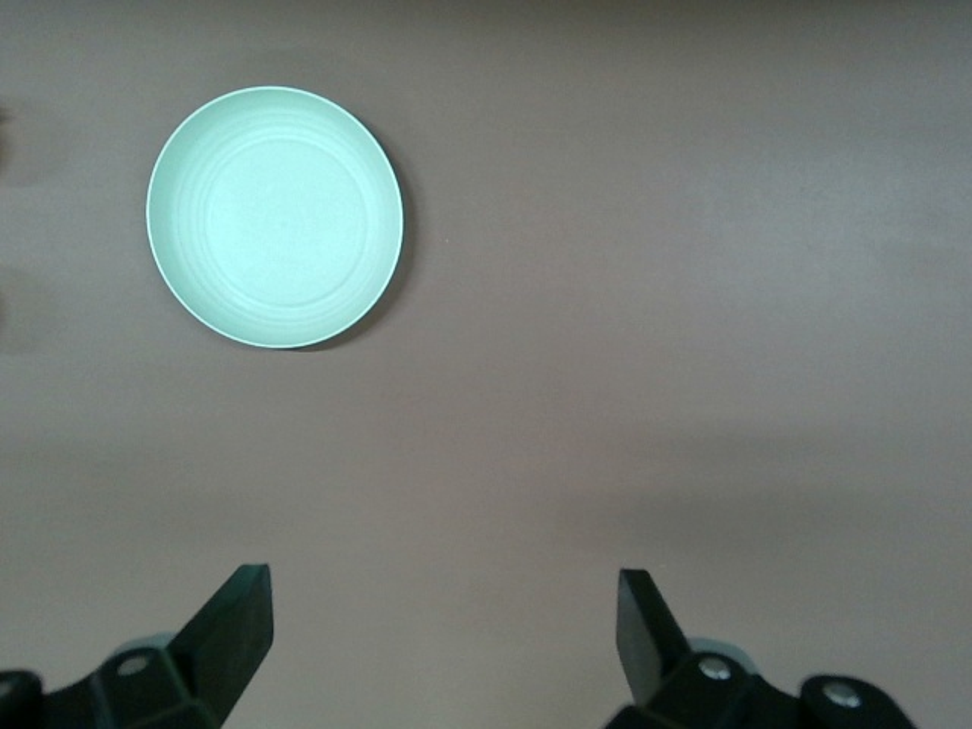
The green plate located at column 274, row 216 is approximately 22.9 cm in width.
